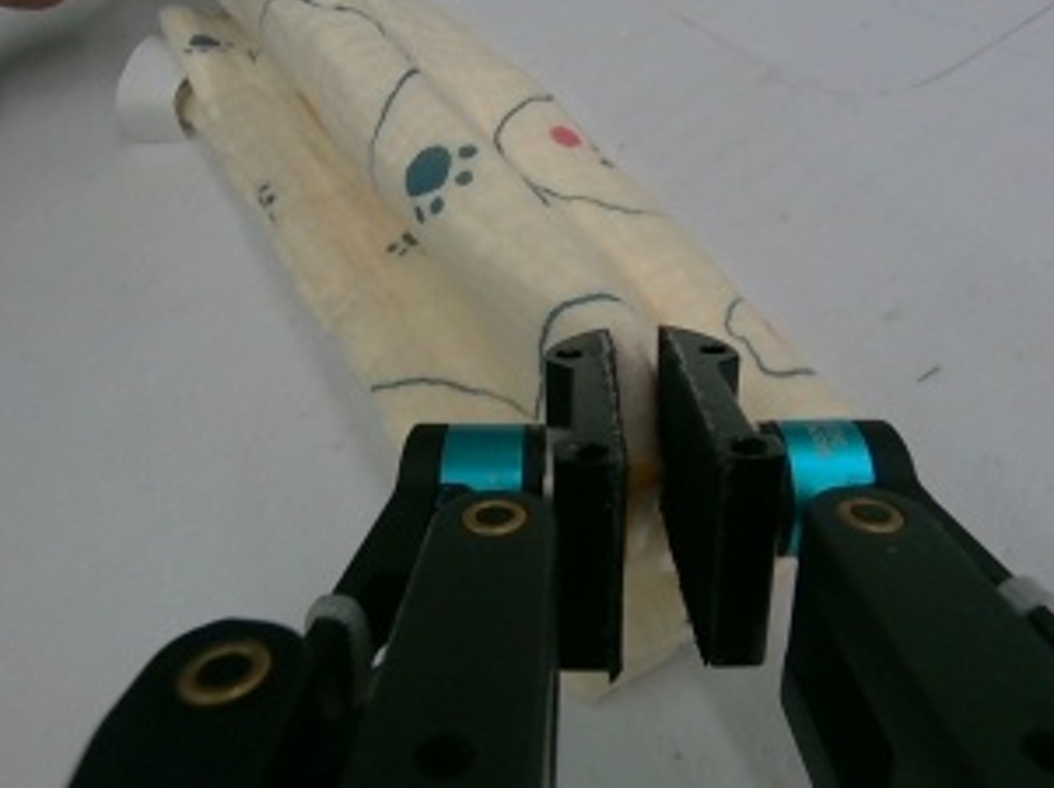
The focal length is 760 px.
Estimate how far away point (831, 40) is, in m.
0.195
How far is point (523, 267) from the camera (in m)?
0.143
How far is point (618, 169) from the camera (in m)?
0.188
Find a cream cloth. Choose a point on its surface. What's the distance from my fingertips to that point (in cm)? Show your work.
Where the fingertips would meet: pixel (616, 411), depth ≈ 11.2 cm
Cream cloth: pixel (477, 246), depth ≈ 15.6 cm
Forward = object depth - fingertip depth = 15.6 - 11.2 = 4.4 cm
Right of the fingertips ≈ -2.5 cm
Down from the fingertips ≈ -3.1 cm
Straight-line distance = √(forward² + right² + down²) = √(4.4² + (-2.5)² + (-3.1)²) = 5.9 cm
